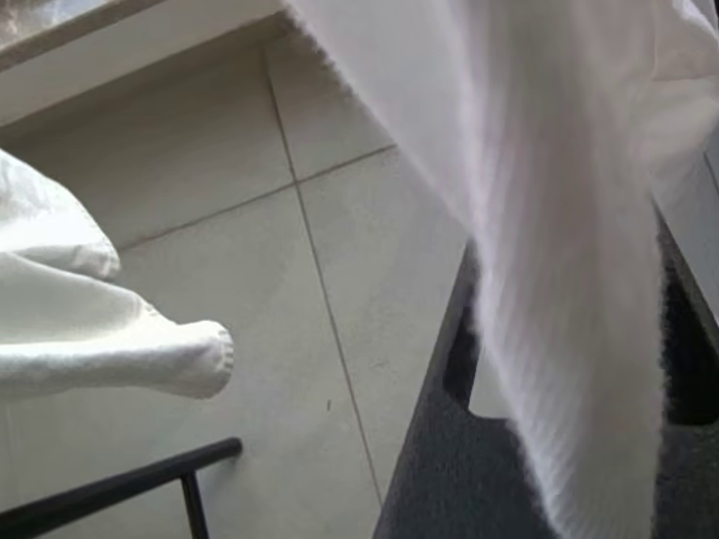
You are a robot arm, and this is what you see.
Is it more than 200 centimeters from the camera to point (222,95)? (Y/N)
N.
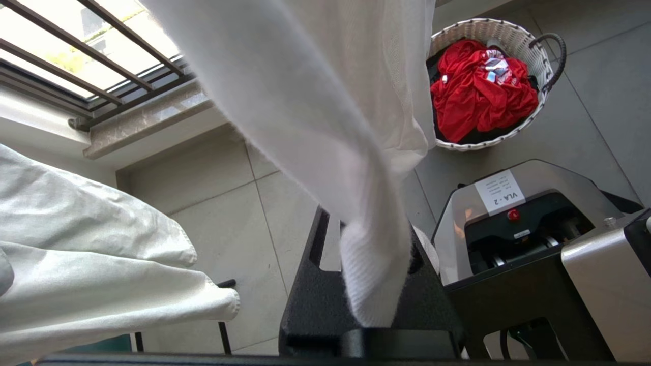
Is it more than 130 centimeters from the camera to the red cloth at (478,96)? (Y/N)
N.
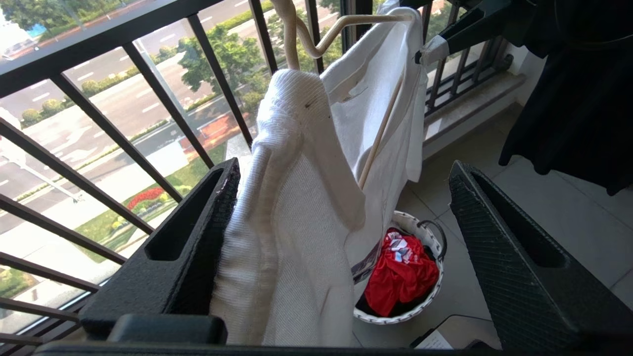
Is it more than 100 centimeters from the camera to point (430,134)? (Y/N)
Y.
